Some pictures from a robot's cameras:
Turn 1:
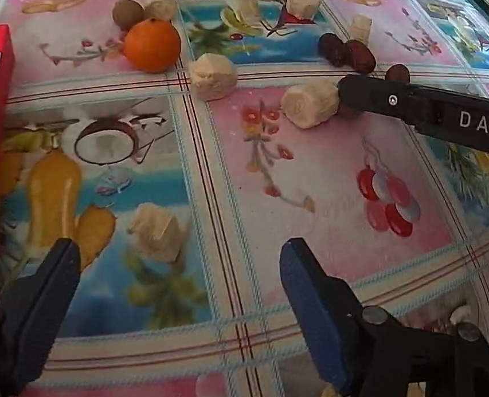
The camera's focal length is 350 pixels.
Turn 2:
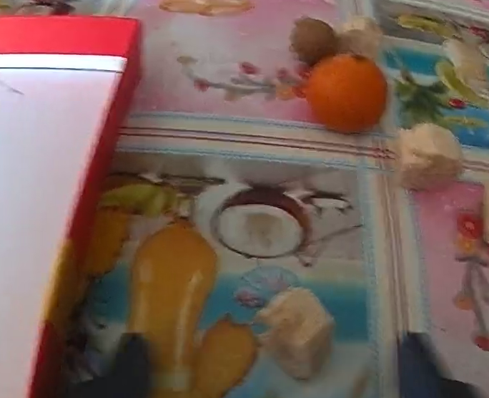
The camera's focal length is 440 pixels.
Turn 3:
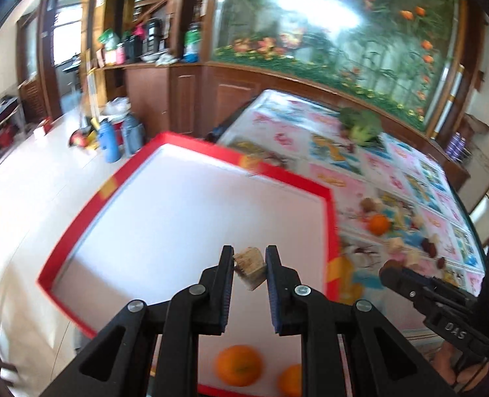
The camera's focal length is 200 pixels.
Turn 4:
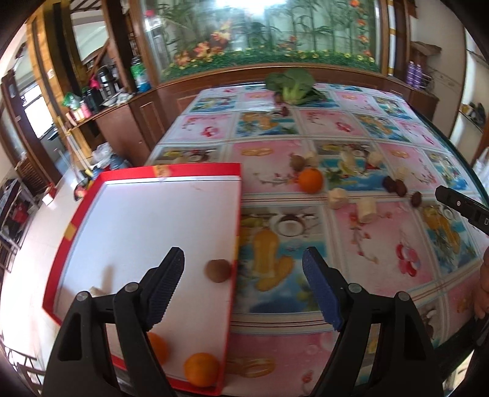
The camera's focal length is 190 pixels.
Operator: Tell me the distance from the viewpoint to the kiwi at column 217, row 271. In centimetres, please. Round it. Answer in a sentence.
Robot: The depth of the kiwi at column 217, row 271 is 16 cm.
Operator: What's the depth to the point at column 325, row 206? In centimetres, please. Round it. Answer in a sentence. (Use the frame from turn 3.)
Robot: Looking through the camera, the point at column 325, row 206 is about 27 cm away.
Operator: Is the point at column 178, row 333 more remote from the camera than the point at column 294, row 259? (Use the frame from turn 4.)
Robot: no
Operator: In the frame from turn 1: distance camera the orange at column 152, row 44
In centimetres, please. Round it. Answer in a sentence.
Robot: The orange at column 152, row 44 sits 18 cm from the camera.
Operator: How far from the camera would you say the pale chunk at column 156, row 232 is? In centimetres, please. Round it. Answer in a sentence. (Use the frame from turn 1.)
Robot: The distance between the lens and the pale chunk at column 156, row 232 is 13 cm.
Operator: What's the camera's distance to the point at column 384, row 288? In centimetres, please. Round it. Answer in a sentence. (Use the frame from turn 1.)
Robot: The point at column 384, row 288 is at a depth of 16 cm.
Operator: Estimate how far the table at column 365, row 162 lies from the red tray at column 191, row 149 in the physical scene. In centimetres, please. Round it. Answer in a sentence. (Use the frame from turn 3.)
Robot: The estimated distance from the table at column 365, row 162 to the red tray at column 191, row 149 is 38 cm.
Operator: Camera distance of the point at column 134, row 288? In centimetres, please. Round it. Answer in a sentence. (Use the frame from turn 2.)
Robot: Seen from the camera, the point at column 134, row 288 lies at a depth of 14 cm.
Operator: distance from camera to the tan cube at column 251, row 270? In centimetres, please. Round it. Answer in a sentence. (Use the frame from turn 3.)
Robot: The picture puts the tan cube at column 251, row 270 at a depth of 10 cm.
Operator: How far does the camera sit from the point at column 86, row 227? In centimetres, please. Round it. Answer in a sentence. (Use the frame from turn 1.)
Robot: Measured from the camera, the point at column 86, row 227 is 15 cm away.
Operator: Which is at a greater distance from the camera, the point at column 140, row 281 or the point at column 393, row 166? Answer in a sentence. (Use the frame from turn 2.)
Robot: In terms of distance to the camera, between the point at column 140, row 281 and the point at column 393, row 166 the larger belongs to the point at column 393, row 166.
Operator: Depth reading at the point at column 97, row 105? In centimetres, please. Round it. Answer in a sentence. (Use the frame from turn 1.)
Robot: The camera sees the point at column 97, row 105 at a depth of 18 cm.
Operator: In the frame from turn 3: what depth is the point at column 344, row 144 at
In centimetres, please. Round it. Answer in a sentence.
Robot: The point at column 344, row 144 sits 45 cm from the camera.
